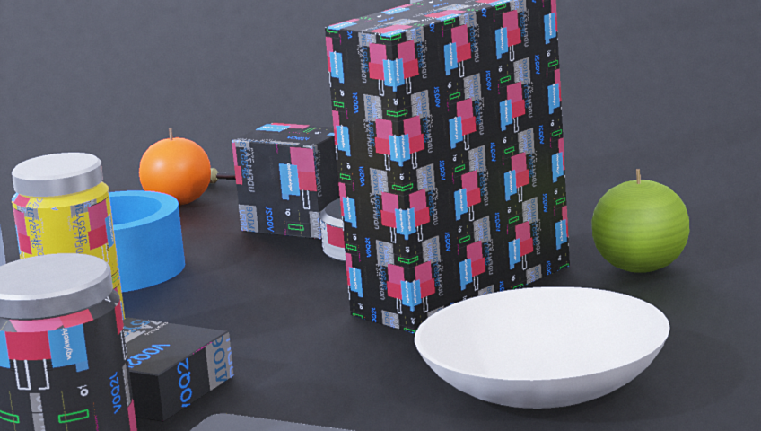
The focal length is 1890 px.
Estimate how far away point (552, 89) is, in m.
1.322
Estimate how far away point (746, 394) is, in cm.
112.5
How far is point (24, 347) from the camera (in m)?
1.056
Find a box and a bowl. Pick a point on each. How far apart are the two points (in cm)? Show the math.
Box: pixel (285, 179), depth ≈ 147.2 cm
Bowl: pixel (542, 345), depth ≈ 120.6 cm
Gap across the image ≈ 20.9 cm
Depth gap = 147.2 − 120.6 = 26.6 cm
Distance = √(gap across the image² + depth gap²) = √(20.9² + 26.6²) = 33.8 cm
